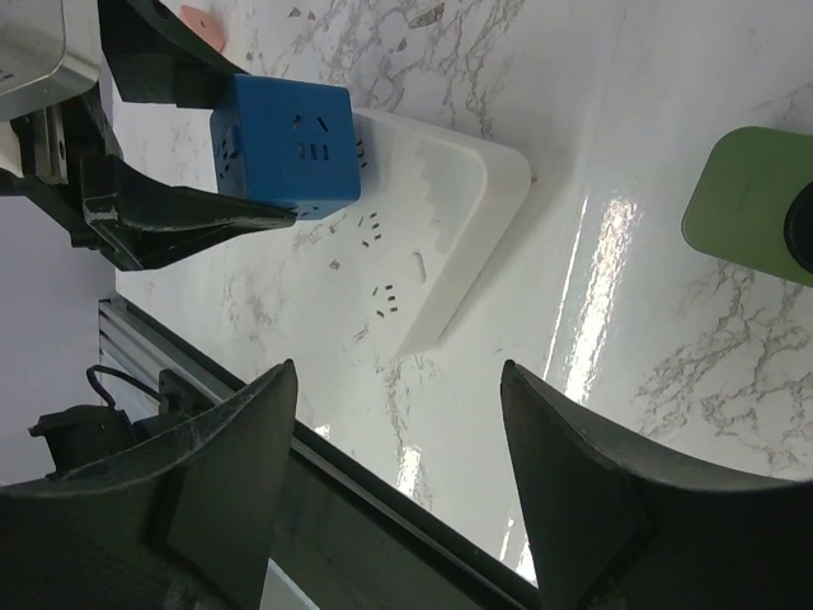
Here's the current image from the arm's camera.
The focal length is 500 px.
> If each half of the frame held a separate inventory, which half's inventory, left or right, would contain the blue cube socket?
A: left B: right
A
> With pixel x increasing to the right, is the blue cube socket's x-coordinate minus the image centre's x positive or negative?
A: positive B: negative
B
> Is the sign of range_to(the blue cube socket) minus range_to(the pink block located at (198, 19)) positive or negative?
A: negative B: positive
A
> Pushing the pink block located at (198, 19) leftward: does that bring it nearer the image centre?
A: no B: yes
A
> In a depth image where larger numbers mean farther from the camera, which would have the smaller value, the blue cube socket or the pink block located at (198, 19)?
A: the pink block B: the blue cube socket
B
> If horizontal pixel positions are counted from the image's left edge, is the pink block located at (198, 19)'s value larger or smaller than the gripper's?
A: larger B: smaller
B
